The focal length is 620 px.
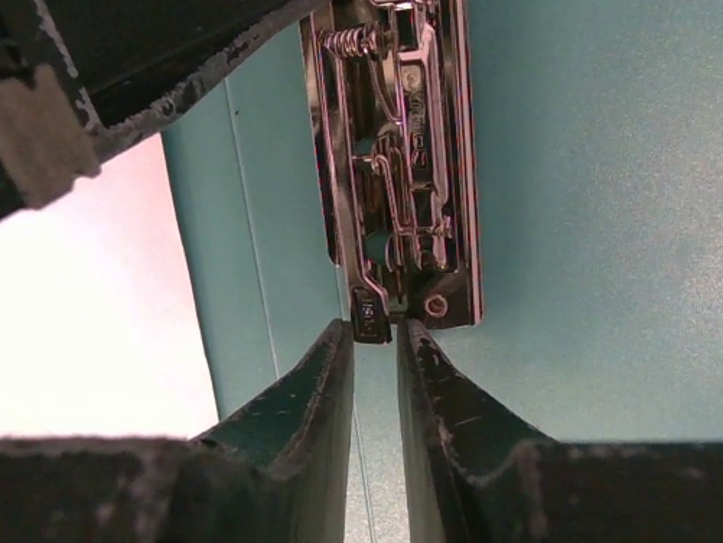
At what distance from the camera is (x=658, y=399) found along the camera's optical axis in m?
0.142

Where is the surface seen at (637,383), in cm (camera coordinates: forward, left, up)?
(14.2, -6.4, -2.6)

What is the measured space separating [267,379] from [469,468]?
107 millimetres

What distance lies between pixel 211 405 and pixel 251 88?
0.287 feet

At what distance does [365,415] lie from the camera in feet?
0.534

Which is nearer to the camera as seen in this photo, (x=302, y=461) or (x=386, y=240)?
(x=302, y=461)

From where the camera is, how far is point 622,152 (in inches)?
4.98

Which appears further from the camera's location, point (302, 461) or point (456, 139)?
point (456, 139)

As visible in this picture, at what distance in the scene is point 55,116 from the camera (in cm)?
6.1

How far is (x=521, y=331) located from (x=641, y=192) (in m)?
0.041

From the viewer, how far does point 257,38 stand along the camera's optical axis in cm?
9.8

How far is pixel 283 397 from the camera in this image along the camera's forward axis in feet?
0.315

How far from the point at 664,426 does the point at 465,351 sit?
49 millimetres

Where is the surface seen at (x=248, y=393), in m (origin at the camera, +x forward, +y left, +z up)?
(0.171, 0.031, -0.033)

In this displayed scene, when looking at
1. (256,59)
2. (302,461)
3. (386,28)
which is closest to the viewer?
(302,461)

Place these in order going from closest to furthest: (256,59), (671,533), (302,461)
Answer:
1. (671,533)
2. (302,461)
3. (256,59)

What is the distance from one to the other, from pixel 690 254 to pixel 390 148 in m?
0.068

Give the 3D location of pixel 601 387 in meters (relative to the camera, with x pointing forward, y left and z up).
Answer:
(0.145, -0.056, -0.027)

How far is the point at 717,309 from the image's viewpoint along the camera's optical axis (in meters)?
0.132

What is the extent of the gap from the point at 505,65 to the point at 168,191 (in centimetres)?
8.6

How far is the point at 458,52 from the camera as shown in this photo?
121 mm

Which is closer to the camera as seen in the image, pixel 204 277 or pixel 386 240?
pixel 386 240

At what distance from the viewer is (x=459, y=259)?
0.437ft
